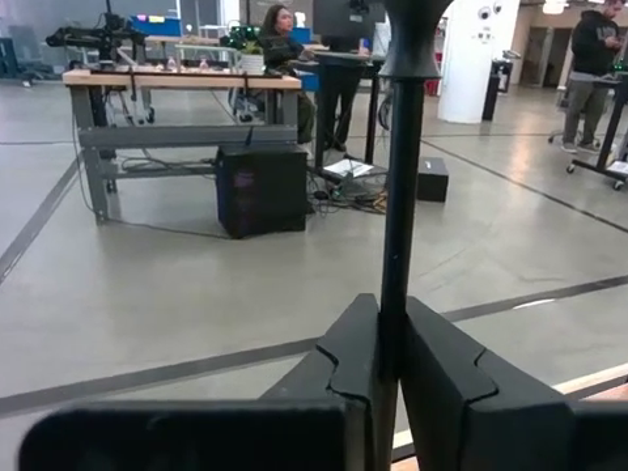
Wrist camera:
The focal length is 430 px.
The actual distance between point 564,226 and the candle stick holder at 397,196 is close to 2.83 metres.
From where the picture was taken, point 109,128 is about 2.17 metres away.
The depth of the candle stick holder at 397,196 is 0.09 metres.
Relative to the camera, point 480,380 sits at a depth of 0.06 metres.
Taking depth into account, point 593,101 and point 484,270 are 2.43 metres apart.
Behind point 441,249, at a greater camera distance, sits point 593,101, by 1.18 metres.
Going straight from point 480,380 to point 441,249 covers 2.23 metres.
